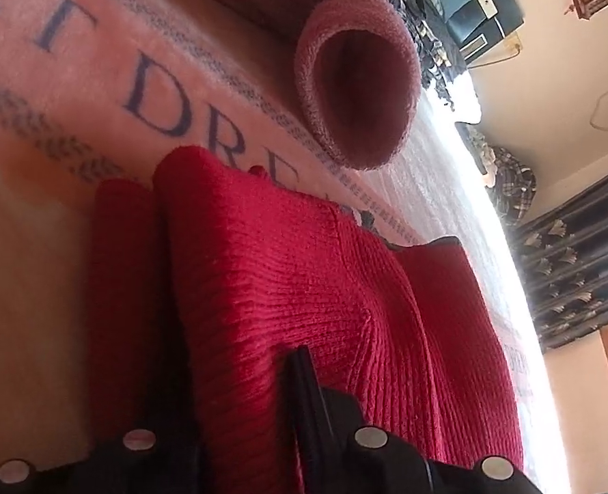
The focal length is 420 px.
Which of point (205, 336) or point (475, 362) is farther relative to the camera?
point (475, 362)

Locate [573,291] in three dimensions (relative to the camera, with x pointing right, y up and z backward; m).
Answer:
(1.726, -0.271, -2.256)

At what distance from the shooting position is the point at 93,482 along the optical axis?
0.184 ft

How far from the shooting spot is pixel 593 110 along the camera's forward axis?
2.06 metres

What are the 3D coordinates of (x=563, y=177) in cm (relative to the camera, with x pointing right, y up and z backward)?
(188.8, 49.4, -257.2)

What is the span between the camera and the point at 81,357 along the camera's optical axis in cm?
9.0

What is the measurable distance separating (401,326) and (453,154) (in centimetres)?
85.7

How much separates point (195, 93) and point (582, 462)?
2717mm

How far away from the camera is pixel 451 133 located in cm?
112.3

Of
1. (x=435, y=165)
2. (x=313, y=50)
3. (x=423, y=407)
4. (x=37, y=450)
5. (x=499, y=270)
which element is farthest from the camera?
(x=499, y=270)

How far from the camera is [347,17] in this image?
0.670ft

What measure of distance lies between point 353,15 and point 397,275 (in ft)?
0.46

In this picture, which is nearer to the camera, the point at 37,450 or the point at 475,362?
the point at 37,450

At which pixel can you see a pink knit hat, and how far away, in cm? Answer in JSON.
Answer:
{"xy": [356, 87], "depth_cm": 26.6}

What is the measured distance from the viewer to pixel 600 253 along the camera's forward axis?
220.6 cm

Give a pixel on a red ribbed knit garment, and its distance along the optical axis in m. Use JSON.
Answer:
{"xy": [287, 306], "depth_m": 0.114}

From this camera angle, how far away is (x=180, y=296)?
0.09 metres

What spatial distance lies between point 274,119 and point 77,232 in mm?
155

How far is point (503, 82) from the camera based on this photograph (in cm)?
189.0
